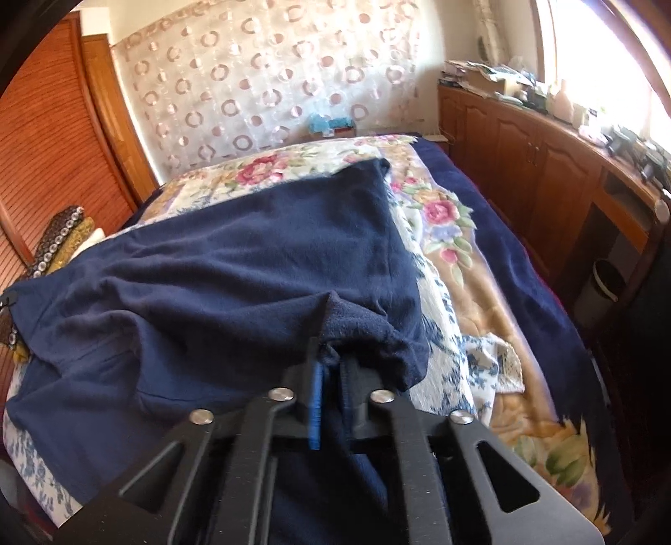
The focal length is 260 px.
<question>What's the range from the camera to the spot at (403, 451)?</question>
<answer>Looks like 5.2 cm.</answer>
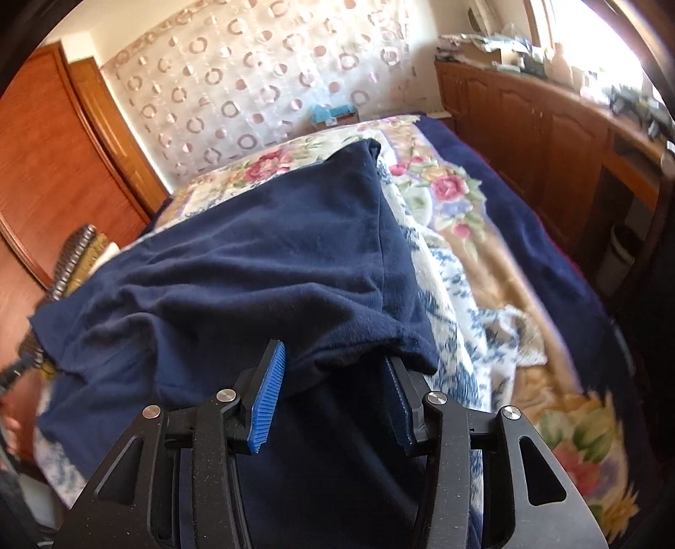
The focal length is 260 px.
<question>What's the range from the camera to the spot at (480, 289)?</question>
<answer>Looks like 41.2 cm.</answer>
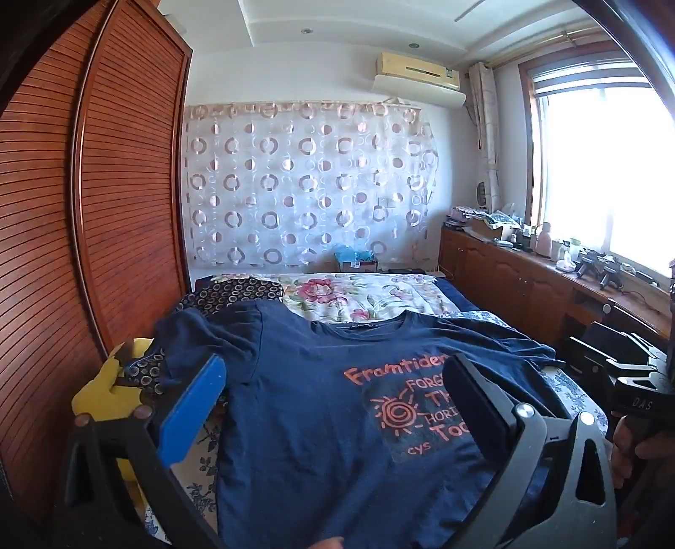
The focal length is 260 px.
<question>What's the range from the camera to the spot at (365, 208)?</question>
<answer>Looks like 214.6 cm.</answer>
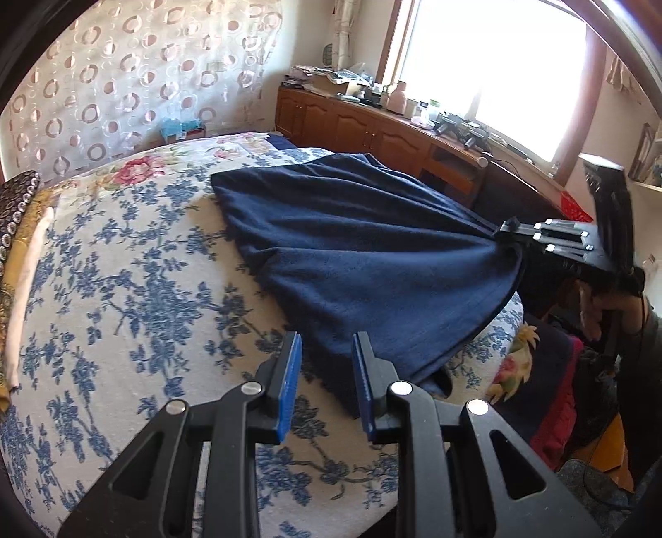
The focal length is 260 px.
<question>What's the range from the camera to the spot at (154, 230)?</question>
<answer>Looks like 22.9 cm.</answer>
